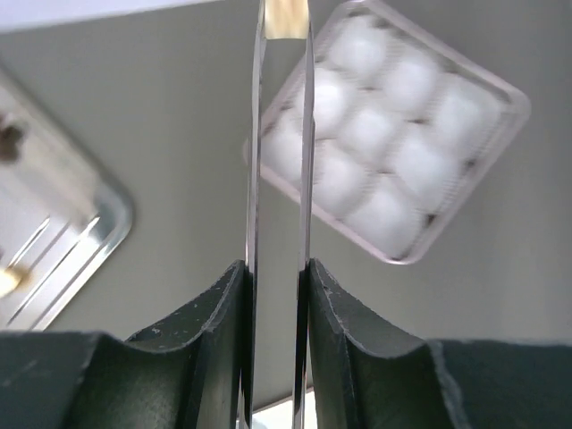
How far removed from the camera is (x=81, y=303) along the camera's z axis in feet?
1.313

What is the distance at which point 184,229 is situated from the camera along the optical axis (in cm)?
38.8

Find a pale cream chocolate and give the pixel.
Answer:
(286, 18)

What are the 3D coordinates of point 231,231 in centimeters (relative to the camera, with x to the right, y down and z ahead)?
(-5.9, 1.6, 38.2)

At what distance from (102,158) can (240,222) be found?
179 mm

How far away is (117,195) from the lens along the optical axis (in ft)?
1.282

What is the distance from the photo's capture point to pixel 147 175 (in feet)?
1.291

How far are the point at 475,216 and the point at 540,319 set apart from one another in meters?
0.120

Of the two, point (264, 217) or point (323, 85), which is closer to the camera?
point (323, 85)

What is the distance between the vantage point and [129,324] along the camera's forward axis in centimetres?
39.4

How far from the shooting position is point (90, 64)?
15.86 inches

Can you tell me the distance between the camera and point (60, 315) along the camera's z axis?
1.321ft

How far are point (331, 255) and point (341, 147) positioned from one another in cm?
11.2

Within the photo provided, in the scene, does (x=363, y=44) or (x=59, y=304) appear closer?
(x=363, y=44)

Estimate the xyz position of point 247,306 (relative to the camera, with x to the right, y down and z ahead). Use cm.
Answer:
(-1.4, 3.1, 12.3)

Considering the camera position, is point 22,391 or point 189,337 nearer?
point 22,391

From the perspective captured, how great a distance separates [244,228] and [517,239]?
0.281m

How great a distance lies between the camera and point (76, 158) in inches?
15.65
